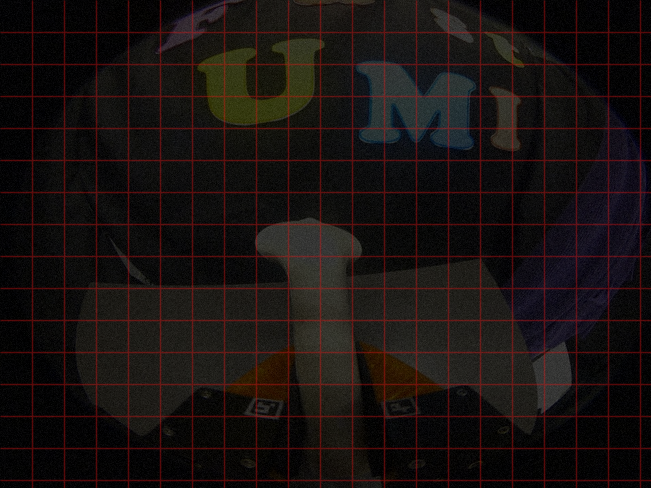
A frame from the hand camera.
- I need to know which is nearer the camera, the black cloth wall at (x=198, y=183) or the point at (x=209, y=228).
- The black cloth wall at (x=198, y=183)
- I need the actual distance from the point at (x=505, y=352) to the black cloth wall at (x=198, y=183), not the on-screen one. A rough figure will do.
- Approx. 69 cm
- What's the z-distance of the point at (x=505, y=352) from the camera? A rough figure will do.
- Approx. 13 cm
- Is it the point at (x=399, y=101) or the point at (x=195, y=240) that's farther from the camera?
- The point at (x=195, y=240)
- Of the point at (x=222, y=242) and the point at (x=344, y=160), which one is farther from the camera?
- The point at (x=222, y=242)
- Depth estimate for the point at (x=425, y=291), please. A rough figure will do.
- Approx. 19 cm
